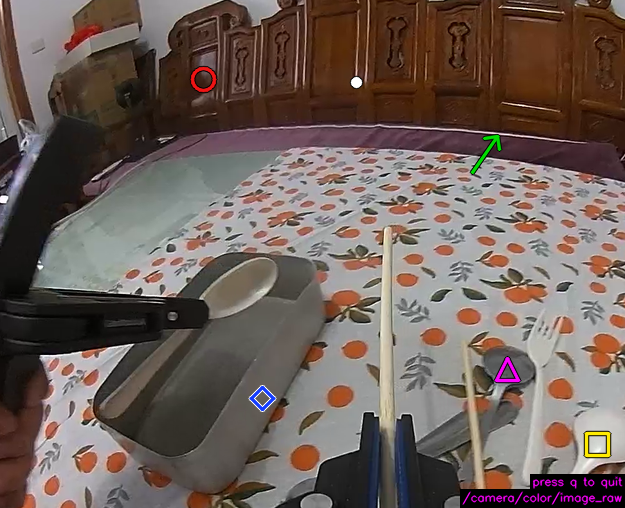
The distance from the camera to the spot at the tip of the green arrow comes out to 1.086 m.
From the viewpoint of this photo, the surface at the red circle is 1.774 m away.
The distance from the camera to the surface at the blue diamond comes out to 0.268 m.
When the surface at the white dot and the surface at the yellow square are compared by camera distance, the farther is the surface at the white dot.
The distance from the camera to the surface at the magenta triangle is 0.265 m.
